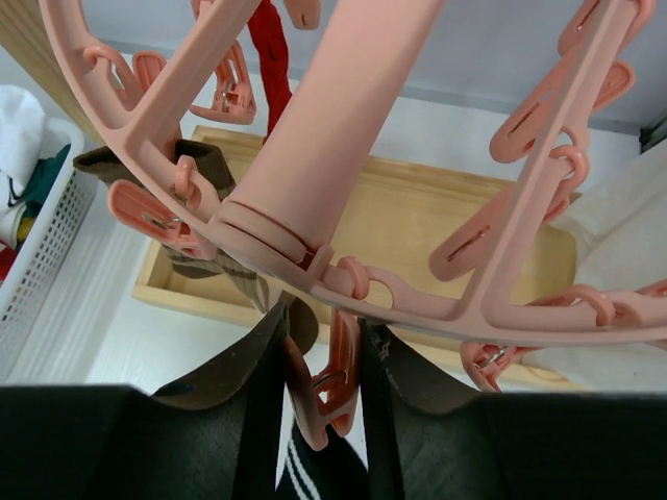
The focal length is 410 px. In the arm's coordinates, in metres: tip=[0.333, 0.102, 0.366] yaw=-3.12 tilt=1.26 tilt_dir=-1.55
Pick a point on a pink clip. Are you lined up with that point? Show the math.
Pink clip: at (331, 380)
Going straight down, the gripper lands at: (323, 308)
Offset right in the image ≈ 0.003 m
Offset up in the image ≈ -0.026 m
Image right, in the arm's axes = (cos(yaw), sin(yaw)) = (cos(-3.12), sin(-3.12)) = (-1.000, -0.022)
Image up, in the arm's axes = (-sin(yaw), cos(yaw)) = (0.022, -1.000)
Move = offset right × image right + offset up × image up = 0.003 × (-1.000, -0.022) + (-0.026) × (0.022, -1.000) = (-0.004, 0.026) m
New position = tip + move = (0.333, 0.102) + (-0.004, 0.026) = (0.329, 0.128) m
Length of the move = √((-0.004)² + 0.026²) = 0.026 m
Lined up (within 0.02 m)? 0.026 ≥ 0.02, so no
